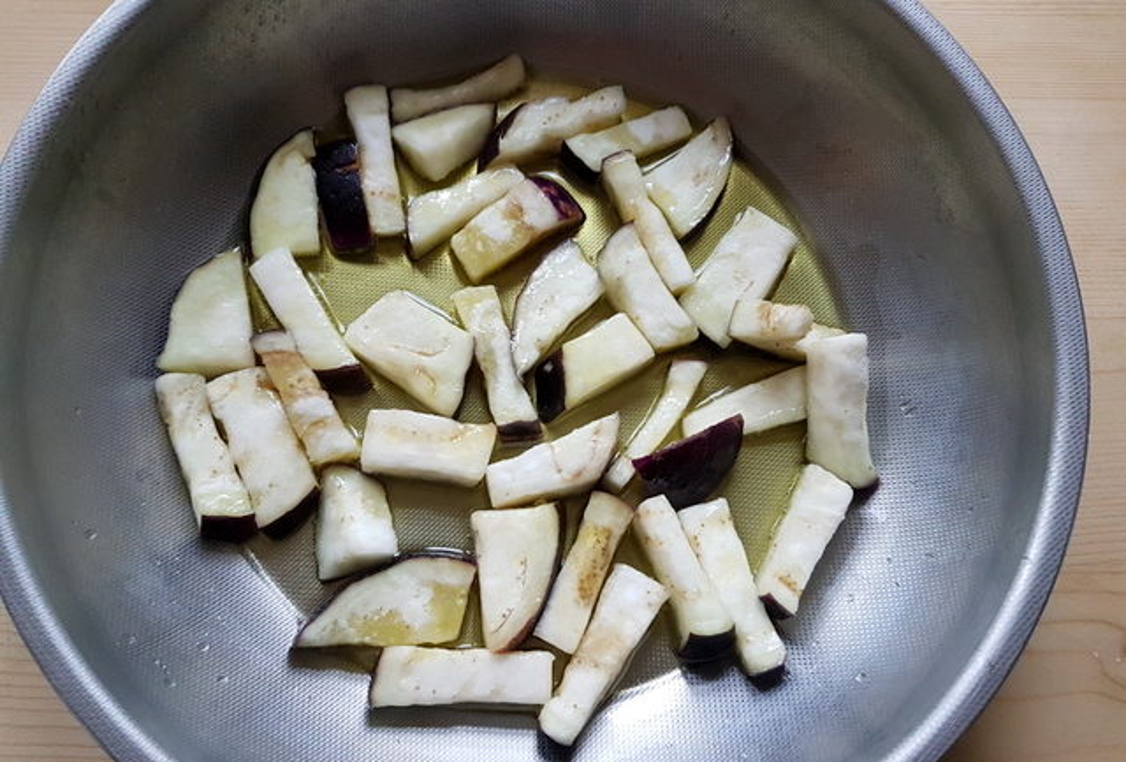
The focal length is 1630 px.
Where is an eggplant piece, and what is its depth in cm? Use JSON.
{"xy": [602, 652], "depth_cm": 45.5}
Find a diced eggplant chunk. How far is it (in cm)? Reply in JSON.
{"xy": [736, 588], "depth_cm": 46.7}
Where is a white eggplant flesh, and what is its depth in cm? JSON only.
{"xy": [460, 676], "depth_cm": 45.5}
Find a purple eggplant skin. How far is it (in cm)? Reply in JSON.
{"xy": [692, 463], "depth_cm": 47.1}
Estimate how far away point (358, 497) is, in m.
0.472
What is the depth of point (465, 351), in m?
0.482
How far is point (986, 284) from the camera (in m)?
0.475
